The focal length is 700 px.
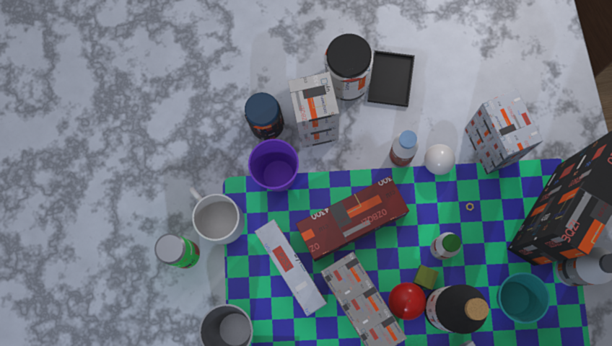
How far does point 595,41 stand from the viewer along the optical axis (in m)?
1.953

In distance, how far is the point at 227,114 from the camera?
1351mm

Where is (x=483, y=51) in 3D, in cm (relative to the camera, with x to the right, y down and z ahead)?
(34.4, -23.5, 135.3)

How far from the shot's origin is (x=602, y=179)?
40.01 inches

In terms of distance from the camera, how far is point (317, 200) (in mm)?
1311

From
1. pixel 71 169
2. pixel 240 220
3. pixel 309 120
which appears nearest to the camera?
pixel 309 120

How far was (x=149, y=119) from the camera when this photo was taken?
135.5cm

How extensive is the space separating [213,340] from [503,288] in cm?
52.6

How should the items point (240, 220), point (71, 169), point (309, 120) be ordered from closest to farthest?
point (309, 120), point (240, 220), point (71, 169)

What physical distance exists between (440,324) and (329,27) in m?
0.613

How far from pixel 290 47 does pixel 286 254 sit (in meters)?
0.422

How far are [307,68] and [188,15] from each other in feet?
0.863

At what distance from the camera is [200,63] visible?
1.373 m

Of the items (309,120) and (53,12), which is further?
(53,12)

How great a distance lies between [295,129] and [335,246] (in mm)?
251

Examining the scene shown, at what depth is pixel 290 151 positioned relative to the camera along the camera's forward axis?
123.7cm

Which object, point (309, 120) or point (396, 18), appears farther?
point (396, 18)

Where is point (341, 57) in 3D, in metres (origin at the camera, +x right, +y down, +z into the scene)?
(0.061, -0.201, 1.213)

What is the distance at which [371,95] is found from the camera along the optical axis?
1.343m

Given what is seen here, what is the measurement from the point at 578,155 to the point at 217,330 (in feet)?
2.284

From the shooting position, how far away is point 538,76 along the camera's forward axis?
1.339 m

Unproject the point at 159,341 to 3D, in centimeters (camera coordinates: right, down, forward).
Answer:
(-26.6, 30.7, 127.5)

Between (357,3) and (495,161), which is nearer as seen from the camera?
(495,161)
